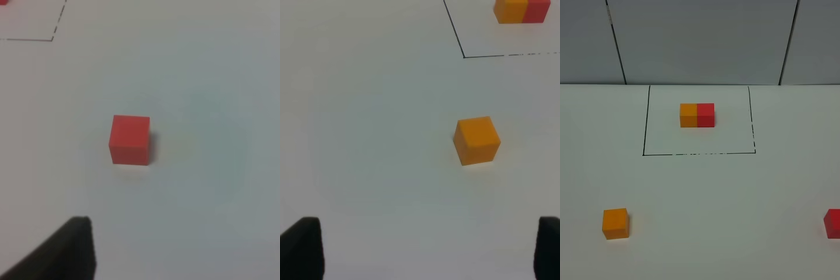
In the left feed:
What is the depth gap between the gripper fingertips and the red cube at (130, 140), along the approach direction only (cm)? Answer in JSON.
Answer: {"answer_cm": 25.0}
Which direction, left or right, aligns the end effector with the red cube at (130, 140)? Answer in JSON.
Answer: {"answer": "left"}
